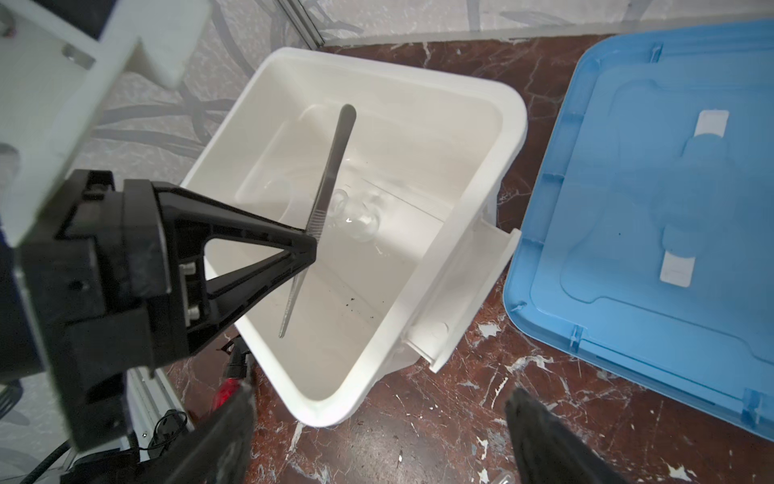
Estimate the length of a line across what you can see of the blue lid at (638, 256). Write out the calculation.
Actual size ≈ 34.1 cm
Edge pixels: (638, 34), (638, 382)
Size in the image = 382 - 34 = 348 px
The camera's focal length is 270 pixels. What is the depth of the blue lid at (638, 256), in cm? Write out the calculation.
Depth = focal length * actual size / size in the image = 270 * 34.1 / 348 = 26.5 cm
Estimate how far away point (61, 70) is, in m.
0.077
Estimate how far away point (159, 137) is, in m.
0.508
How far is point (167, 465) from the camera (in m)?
0.063
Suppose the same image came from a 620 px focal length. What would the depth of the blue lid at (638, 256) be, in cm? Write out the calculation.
Depth = focal length * actual size / size in the image = 620 * 34.1 / 348 = 60.8 cm
